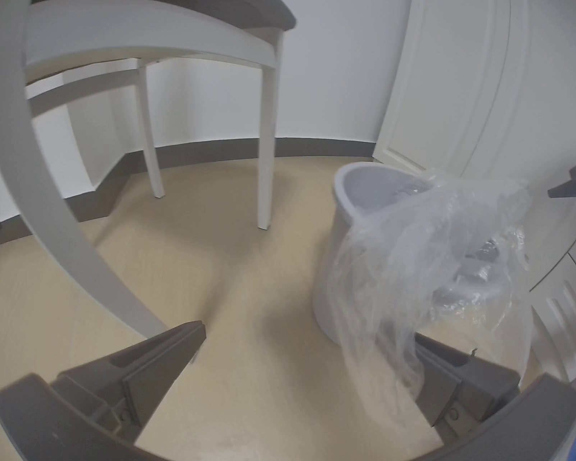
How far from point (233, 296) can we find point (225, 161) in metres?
0.621

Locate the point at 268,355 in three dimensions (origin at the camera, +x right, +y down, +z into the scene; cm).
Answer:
(-3.0, 19.7, 25.9)

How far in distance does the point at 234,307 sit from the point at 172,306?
0.117 m

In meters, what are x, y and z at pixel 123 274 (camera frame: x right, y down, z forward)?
(-0.356, 0.095, 0.315)

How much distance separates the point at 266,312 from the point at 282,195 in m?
0.386

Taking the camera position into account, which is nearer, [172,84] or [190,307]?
[190,307]

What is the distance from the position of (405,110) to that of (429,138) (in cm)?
15.5

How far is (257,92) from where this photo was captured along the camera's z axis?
630 mm

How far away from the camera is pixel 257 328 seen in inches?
11.44

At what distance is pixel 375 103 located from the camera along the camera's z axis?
818 mm

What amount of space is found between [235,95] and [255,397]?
86.9cm

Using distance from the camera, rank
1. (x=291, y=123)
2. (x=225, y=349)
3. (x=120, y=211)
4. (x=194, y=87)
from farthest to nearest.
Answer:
(x=291, y=123), (x=194, y=87), (x=120, y=211), (x=225, y=349)

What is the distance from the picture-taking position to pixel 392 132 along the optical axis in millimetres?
656

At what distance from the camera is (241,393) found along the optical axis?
211 mm

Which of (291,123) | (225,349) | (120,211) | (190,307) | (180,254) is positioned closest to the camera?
(225,349)

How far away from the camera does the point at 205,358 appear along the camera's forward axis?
0.787 feet

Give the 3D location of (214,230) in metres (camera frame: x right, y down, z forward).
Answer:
(-0.184, 0.000, 0.449)

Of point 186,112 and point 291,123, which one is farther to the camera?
point 291,123

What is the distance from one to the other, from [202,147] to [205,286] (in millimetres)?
600

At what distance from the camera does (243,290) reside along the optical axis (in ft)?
1.119

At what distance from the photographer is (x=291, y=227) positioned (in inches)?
19.41

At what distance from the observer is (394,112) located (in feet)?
2.022
